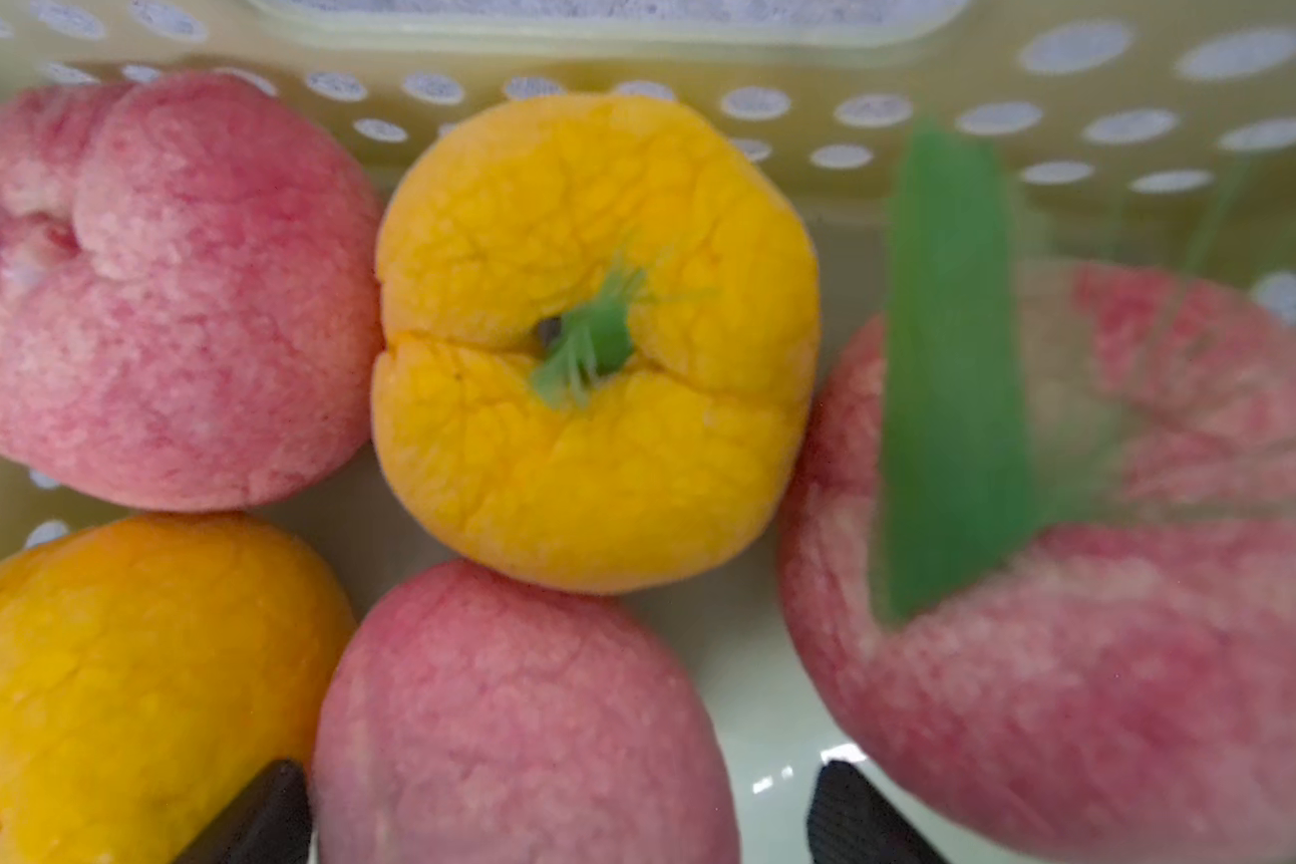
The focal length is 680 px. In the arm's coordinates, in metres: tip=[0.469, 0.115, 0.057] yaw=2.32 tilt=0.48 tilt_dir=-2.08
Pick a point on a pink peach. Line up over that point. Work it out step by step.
Pink peach: at (521, 782)
Where the gripper would land: (569, 800)
Error right in the picture ≈ -0.003 m
Error up in the picture ≈ 0.013 m
Picture right, in the arm's axes = (cos(yaw), sin(yaw)) = (cos(2.32), sin(2.32)) = (-0.681, 0.732)
Picture up, in the arm's axes = (-sin(yaw), cos(yaw)) = (-0.732, -0.681)
Move = error right × picture right + error up × picture up = -0.003 × (-0.681, 0.732) + 0.013 × (-0.732, -0.681) = (-0.007, -0.011) m
Goal = tip + move = (0.469, 0.115) + (-0.007, -0.011) = (0.462, 0.104) m
Length of the move = √((-0.007)² + (-0.011)²) = 0.013 m
Lined up to begin with (within 0.02 m)? 0.013 < 0.02, so yes
